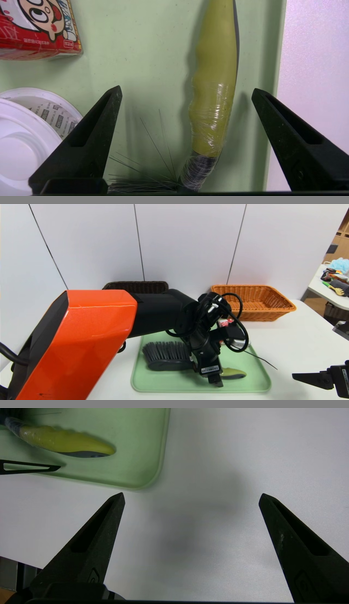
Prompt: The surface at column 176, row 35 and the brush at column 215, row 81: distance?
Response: 4.9 cm

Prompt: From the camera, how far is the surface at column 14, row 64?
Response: 14.2 cm

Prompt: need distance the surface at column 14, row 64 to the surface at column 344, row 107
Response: 26.7 cm

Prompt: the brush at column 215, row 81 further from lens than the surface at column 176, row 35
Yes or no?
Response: no

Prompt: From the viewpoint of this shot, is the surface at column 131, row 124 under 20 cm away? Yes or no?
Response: yes

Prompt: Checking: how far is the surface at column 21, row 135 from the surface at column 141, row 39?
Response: 11.8 cm

